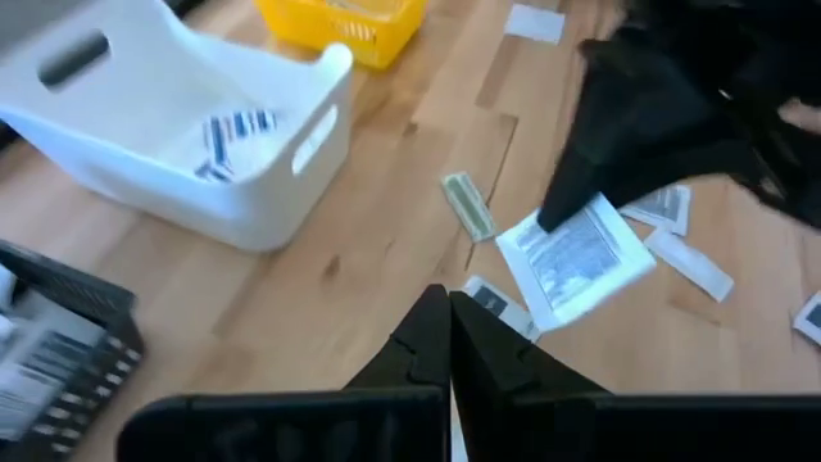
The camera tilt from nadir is 34 degrees.
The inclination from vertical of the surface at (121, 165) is 5 degrees.
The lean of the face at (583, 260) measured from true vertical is 48 degrees.
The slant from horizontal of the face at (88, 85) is 80 degrees.
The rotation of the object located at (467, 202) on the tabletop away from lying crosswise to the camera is 67 degrees.
